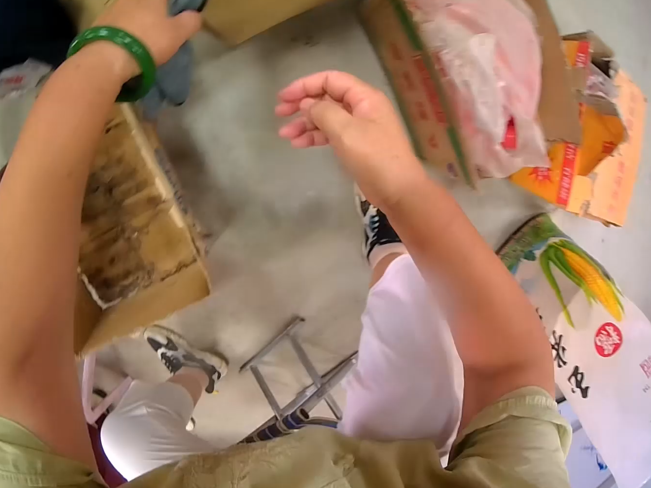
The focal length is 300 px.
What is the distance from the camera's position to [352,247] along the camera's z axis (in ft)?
2.231

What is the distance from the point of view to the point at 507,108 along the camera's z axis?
0.304 metres

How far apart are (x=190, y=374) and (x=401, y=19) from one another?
85.3 centimetres

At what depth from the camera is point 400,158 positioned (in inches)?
8.24

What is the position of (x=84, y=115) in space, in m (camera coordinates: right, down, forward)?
(-0.146, -0.083, 0.127)

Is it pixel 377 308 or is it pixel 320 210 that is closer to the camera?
pixel 377 308

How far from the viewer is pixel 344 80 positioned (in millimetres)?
216

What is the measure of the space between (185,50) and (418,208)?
23.7cm

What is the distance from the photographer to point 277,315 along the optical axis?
2.440 ft

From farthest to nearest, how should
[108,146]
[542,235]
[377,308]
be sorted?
[542,235] → [108,146] → [377,308]

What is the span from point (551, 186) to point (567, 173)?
0.172 ft

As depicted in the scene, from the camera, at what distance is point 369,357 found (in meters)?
0.333

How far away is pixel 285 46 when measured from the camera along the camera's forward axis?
0.467m

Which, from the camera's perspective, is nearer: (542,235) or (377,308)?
(377,308)

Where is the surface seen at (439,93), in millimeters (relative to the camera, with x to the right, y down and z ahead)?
(149, -191, 328)

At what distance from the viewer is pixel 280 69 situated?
1.620 feet

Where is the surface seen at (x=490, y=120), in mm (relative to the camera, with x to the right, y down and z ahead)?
(190, -139, 281)

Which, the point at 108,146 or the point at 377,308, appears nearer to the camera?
the point at 377,308

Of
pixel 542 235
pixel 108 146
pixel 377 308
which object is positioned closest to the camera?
pixel 377 308

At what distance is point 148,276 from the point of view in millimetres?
578

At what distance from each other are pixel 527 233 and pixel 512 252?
0.230 feet

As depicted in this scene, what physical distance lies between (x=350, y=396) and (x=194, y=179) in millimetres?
503

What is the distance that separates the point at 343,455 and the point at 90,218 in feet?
2.094
